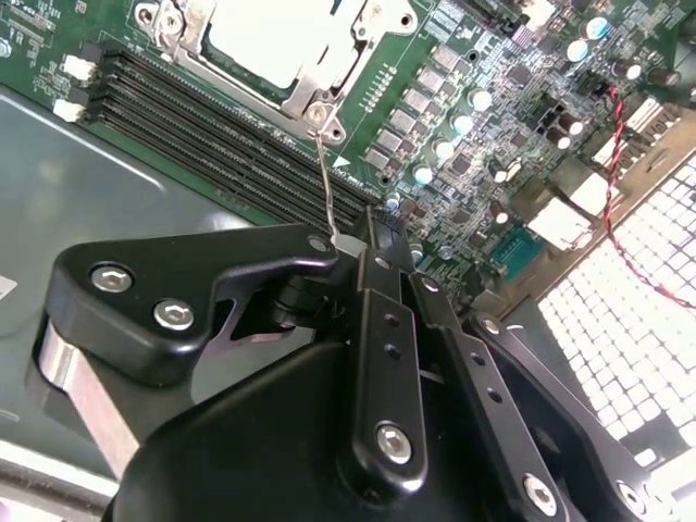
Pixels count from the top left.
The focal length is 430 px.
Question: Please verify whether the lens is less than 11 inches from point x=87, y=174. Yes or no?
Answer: Yes.

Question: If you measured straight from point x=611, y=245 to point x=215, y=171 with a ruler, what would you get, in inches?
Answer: 7.1 inches.

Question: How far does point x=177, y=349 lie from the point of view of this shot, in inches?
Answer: 2.7 inches.

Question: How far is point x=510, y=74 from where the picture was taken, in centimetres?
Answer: 18.5 centimetres.

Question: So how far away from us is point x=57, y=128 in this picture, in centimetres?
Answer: 20.0 centimetres.

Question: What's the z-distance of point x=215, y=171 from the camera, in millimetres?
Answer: 211 millimetres.

